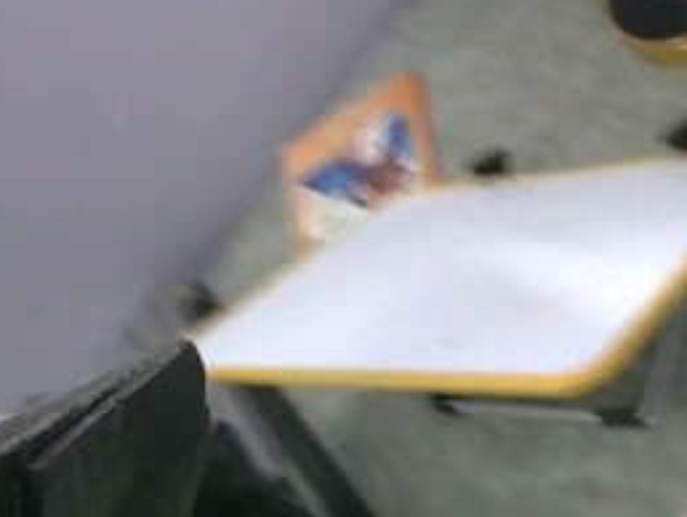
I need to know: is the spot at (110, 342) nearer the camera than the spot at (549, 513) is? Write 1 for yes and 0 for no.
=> 0
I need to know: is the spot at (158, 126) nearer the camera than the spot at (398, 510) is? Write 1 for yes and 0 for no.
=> 0
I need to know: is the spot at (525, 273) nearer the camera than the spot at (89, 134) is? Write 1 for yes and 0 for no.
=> 1
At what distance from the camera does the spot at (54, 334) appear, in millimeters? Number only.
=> 905
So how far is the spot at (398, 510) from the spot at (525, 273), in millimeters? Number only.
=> 193
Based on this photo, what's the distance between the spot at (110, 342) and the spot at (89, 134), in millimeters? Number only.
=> 190
